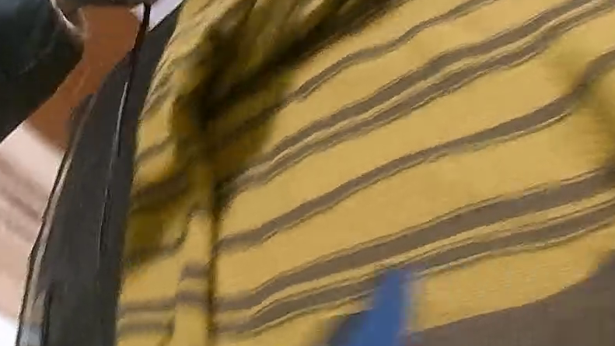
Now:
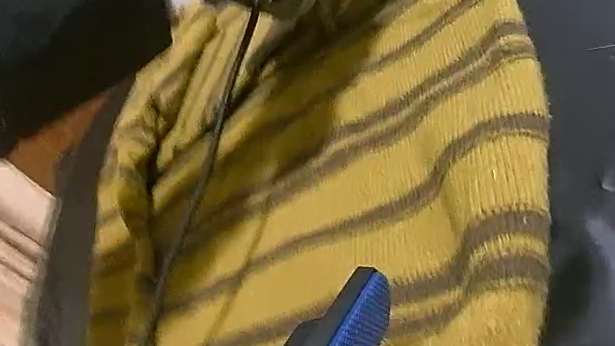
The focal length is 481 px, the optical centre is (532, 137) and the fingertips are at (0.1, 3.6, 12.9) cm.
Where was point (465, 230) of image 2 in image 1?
out of view
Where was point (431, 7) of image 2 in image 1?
out of view
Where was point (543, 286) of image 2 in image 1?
out of view
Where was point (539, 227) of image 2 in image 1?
out of view
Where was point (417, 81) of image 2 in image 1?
[539, 10]
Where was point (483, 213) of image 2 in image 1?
out of view
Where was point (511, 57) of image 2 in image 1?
out of view
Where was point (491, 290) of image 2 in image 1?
out of view
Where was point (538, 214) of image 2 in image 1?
out of view
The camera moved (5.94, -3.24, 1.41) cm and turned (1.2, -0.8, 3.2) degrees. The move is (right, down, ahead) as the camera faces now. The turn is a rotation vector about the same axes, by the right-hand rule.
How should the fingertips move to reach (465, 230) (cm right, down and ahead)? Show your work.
In image 1: out of view, so can't triangulate
Depth ~ 16.1 cm
Right of the camera = (x - centre x) * depth / focal length = (465 - 532) * 16.1 / 481 = -2.2 cm
Down from the camera = (y - centre y) * depth / focal length = (230 - 137) * 16.1 / 481 = 3.1 cm
From the fingertips = (right, down, depth) - fingertips = (-2.2, 3.1, 16.1) - (0.1, 3.6, 12.9) = (-2.3, -0.5, 3.2) cm
If I closed now, would that point be between the fingertips? no
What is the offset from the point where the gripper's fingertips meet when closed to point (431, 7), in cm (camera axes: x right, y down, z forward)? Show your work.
In image 1: out of view, so can't triangulate
Depth ~ 26.7 cm
Right of the camera ~ -5.9 cm
Down from the camera ~ -7.5 cm
From the fingertips = (right, down, depth) - fingertips = (-5.9, -7.5, 26.7) - (0.1, 3.6, 12.9) = (-6.0, -11.1, 13.8) cm
If I closed now, would that point be between the fingertips? no
